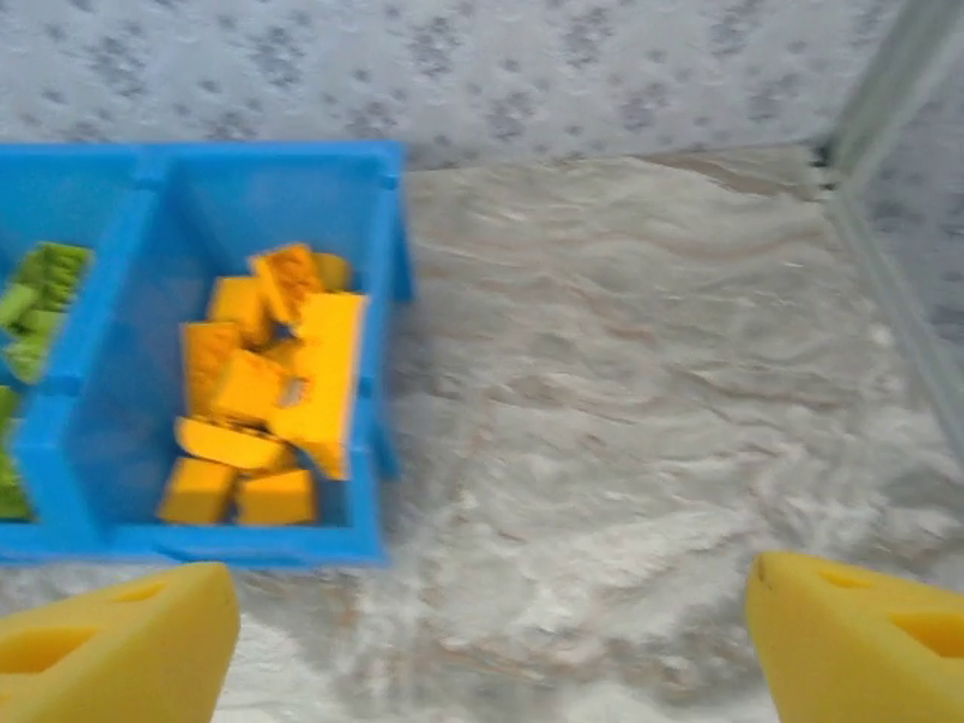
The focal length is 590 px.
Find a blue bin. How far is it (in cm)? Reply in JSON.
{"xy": [205, 204], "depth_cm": 38.0}
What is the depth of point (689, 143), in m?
0.539
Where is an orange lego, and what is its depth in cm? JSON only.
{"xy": [276, 497], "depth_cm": 34.3}
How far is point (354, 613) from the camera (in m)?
0.330
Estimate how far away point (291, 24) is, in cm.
41.3
